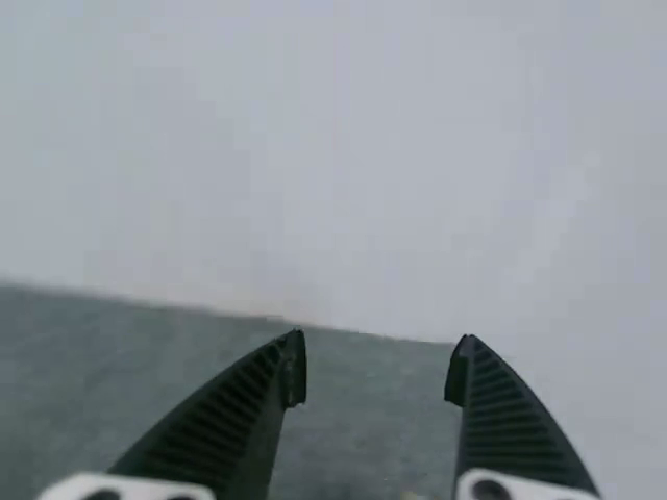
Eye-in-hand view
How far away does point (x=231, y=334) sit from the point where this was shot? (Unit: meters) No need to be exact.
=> It's 0.50 m away.
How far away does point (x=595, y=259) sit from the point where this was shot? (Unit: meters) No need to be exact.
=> It's 0.48 m away.
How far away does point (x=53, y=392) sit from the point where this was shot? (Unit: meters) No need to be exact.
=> It's 0.37 m away.
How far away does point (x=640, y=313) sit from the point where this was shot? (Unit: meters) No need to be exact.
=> It's 0.44 m away.
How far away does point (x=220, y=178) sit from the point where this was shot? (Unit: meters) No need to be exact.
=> It's 0.44 m away.
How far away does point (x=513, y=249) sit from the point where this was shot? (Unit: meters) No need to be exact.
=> It's 0.55 m away.
